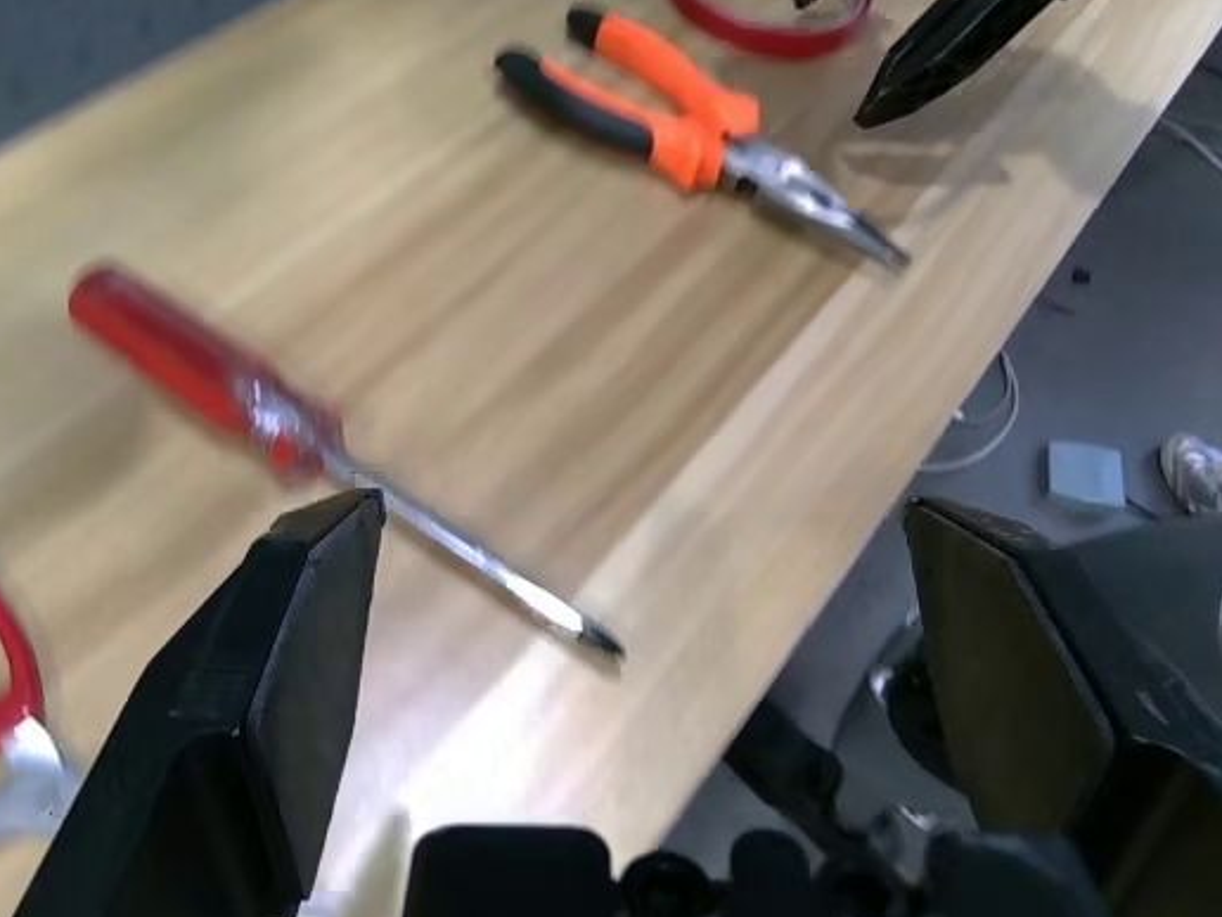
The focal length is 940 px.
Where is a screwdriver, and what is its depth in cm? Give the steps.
Pixel: (169, 344)
Opposite edges: (79, 282), (622, 655)
Size in pixels = sqrt((622 - 79)^2 + (655 - 282)^2) = 659 px
True size ≈ 18.0 cm
Distance = focal length * true size / size in pixels = 940 * 18.0 / 659 = 25.7 cm
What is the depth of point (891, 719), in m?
0.523
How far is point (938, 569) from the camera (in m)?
0.114
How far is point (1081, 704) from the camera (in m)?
0.083
